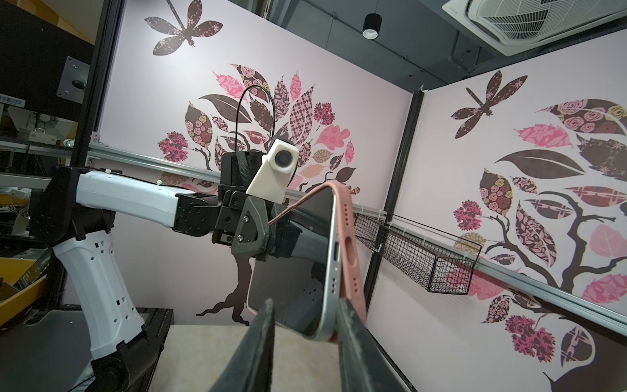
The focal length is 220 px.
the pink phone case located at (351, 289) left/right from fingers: right: 0.021 m
